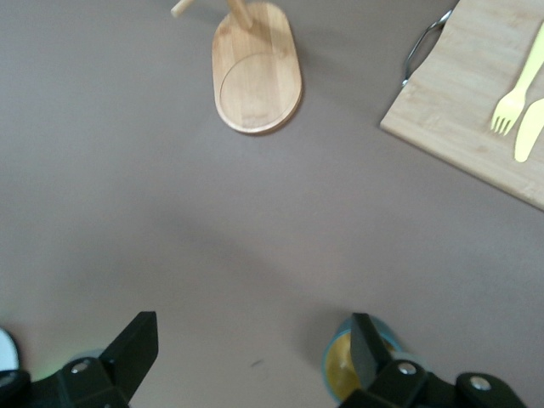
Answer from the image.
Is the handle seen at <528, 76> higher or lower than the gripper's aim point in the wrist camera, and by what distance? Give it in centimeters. Up 19.6cm.
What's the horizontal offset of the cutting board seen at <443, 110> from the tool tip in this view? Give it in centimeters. Right 22.1cm.
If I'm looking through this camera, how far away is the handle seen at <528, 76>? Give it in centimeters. About 38.1cm.
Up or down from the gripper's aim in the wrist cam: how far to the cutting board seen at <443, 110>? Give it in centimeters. Up 16.2cm.
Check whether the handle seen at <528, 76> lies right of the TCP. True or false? True.
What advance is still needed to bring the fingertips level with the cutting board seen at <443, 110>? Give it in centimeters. About 26.1cm.
